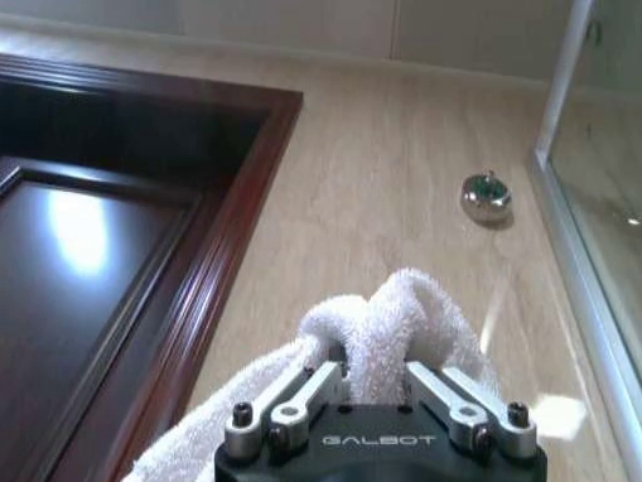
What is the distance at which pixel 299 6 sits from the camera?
3.658ft

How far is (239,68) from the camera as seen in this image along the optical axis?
3.706 feet

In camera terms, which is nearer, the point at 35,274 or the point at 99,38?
the point at 35,274

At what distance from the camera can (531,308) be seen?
592 millimetres

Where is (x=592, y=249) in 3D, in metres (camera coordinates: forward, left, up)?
(0.613, -0.424, -0.010)

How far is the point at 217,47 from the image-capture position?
121.0 cm

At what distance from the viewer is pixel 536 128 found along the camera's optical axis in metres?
0.938

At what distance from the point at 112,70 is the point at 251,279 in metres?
0.702

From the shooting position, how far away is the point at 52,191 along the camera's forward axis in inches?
37.76

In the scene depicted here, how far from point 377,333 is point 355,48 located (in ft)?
3.417

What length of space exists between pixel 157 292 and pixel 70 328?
13.7 centimetres

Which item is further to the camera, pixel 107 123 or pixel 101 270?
pixel 107 123

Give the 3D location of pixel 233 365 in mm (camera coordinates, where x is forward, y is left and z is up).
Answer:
(532, 109, -118)

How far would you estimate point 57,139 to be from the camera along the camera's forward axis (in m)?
1.062

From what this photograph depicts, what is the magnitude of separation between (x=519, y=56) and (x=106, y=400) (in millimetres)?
1086

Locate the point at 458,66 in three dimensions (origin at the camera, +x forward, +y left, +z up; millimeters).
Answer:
(1094, -379, 361)

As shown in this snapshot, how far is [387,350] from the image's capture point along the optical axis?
189 mm

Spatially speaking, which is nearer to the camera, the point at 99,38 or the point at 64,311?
the point at 64,311

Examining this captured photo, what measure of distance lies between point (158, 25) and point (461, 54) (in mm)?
875

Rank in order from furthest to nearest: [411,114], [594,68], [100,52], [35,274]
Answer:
[100,52] → [411,114] → [35,274] → [594,68]

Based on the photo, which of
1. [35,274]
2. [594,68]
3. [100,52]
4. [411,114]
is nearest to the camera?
[594,68]

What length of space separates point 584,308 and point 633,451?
6.29 inches

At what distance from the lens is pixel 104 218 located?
0.894 m
